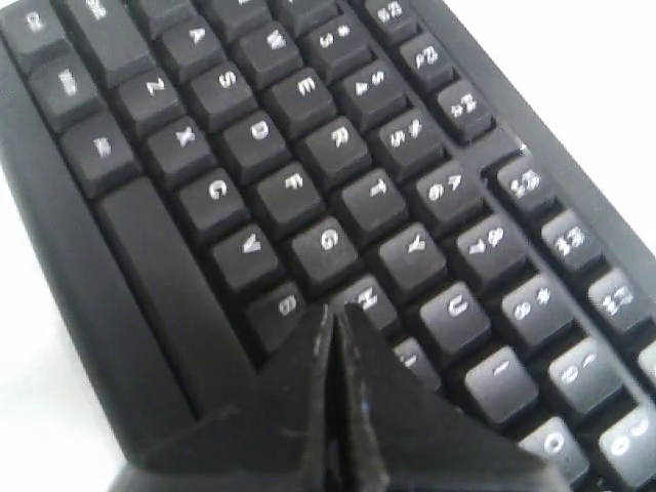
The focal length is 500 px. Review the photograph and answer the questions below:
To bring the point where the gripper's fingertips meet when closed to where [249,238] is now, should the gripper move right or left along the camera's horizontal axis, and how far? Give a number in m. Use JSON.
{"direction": "left", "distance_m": 0.022}

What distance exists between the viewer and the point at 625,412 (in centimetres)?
12.3

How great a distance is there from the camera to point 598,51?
17.7 centimetres

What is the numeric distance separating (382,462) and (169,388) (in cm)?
8.7

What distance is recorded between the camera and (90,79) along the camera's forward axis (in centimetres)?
14.9

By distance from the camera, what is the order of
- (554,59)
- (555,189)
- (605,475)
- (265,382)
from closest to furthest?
(265,382)
(605,475)
(555,189)
(554,59)

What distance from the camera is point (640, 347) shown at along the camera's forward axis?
0.13 metres

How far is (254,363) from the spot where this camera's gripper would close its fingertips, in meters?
0.02

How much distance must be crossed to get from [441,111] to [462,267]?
46mm

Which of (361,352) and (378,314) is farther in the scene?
(378,314)

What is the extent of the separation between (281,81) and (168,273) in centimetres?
6.4

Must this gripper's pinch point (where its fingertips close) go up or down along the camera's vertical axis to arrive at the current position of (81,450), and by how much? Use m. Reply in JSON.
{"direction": "down", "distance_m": 0.026}

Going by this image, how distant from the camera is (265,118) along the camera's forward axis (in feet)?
0.48

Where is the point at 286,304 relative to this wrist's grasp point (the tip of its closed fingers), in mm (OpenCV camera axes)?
(-12, -13, 10)

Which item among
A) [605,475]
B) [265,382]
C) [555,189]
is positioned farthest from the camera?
[555,189]

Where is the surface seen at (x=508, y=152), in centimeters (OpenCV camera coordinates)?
(5.2, -2.1, 14.5)

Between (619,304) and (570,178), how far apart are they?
3.6 centimetres

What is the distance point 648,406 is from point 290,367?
95mm

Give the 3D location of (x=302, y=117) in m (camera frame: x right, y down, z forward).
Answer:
(-0.007, -0.031, 0.145)

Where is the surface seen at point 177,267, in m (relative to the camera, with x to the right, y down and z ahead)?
(-0.039, 0.011, 0.133)

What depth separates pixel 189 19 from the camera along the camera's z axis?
155 mm

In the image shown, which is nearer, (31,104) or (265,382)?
(265,382)

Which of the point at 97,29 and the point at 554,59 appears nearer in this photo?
the point at 97,29

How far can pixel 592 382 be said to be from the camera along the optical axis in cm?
12.4

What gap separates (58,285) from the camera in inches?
5.45

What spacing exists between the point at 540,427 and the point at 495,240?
47mm

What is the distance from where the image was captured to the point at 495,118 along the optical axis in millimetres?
147
